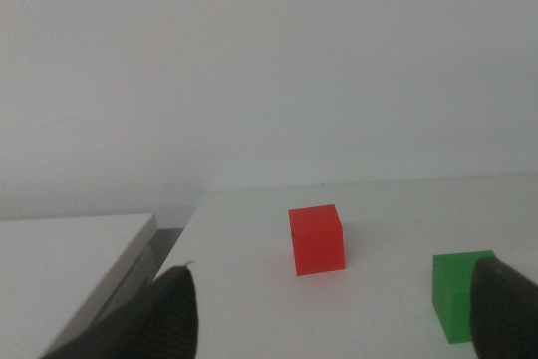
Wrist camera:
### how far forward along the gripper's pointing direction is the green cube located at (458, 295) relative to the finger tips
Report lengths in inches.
6.9

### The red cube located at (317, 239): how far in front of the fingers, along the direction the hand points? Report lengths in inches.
11.0

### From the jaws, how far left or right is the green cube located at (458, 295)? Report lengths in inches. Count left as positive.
-3.8

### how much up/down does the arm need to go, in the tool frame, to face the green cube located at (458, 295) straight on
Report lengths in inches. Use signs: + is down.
5.1

